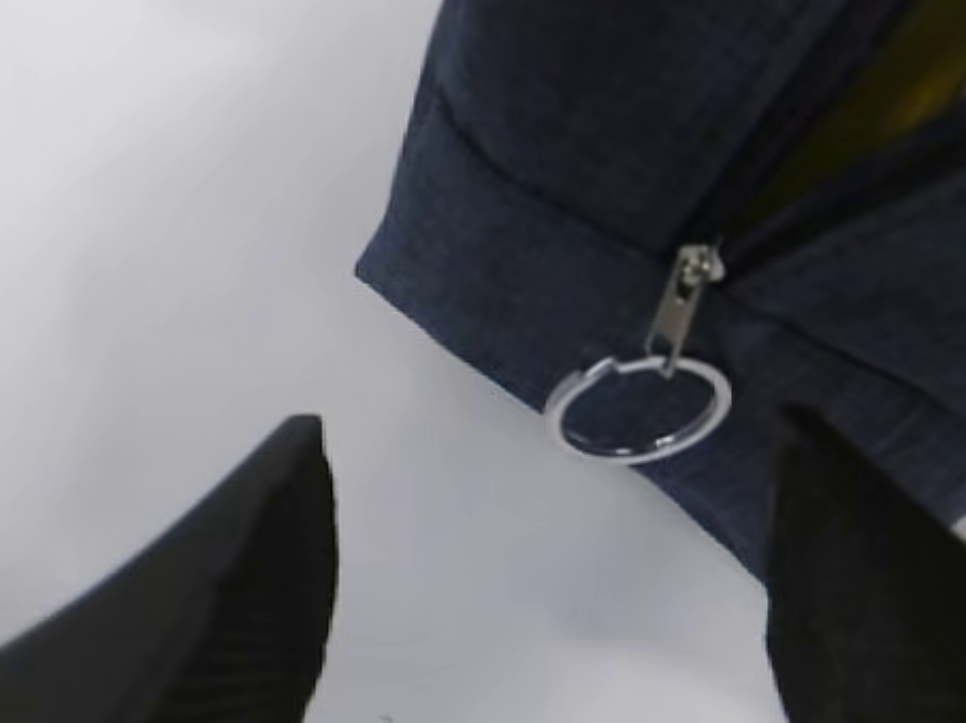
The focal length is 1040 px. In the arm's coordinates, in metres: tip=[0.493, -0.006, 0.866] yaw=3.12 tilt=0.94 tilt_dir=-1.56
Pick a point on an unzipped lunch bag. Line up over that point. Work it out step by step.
Unzipped lunch bag: pixel (762, 111)
Spot straight below the gripper: (560, 651)
Offset right in the picture ≈ 0.028 m
Offset up in the picture ≈ 0.042 m
Picture right, in the arm's axes = (cos(yaw), sin(yaw)) = (cos(3.12), sin(3.12)) = (-1.000, 0.022)
Picture up, in the arm's axes = (-sin(yaw), cos(yaw)) = (-0.022, -1.000)
Move = offset right × picture right + offset up × picture up = 0.028 × (-1.000, 0.022) + 0.042 × (-0.022, -1.000) = (-0.029, -0.041) m
New position = tip + move = (0.493, -0.006) + (-0.029, -0.041) = (0.464, -0.047) m
Length of the move = √((-0.029)² + (-0.041)²) = 0.050 m
Lined up before moving (within 0.02 m)? 0.050 ≥ 0.02, so no
